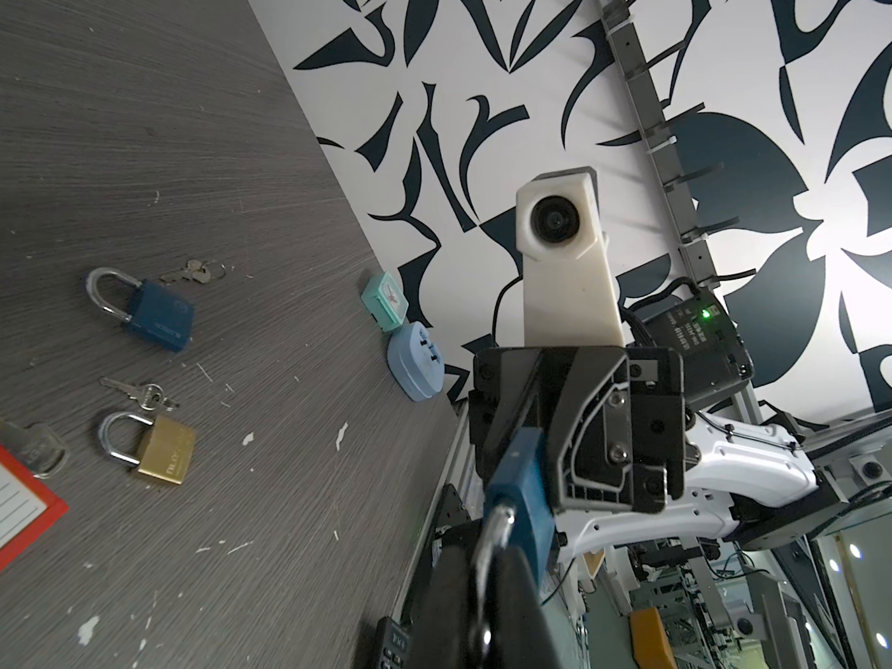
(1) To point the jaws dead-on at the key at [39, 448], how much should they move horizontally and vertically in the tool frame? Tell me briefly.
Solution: Shift 0.217 meters left and 0.057 meters down.
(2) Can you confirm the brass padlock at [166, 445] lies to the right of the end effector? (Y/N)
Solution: N
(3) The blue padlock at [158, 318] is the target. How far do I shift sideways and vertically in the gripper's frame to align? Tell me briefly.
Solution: Go 0.209 meters left and 0.032 meters down.
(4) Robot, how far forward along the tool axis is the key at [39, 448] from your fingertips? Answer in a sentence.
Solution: Only counting the approach direction, the key at [39, 448] is forward of the fingertip plane by 0.108 meters.
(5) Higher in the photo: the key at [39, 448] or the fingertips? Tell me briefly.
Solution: The key at [39, 448] is higher in the photo.
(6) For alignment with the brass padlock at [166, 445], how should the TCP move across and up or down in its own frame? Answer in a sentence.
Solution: It's 0.189 meters left and 0.089 meters down in the gripper's frame.
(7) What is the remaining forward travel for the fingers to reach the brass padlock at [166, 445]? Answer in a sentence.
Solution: Projected onto the approach axis, the distance from the fingertips to the brass padlock at [166, 445] comes to 0.147 meters.
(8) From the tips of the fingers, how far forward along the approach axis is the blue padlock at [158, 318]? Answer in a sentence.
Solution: In the pointing direction, the distance still to close between the jaws and the blue padlock at [158, 318] is 0.199 meters.
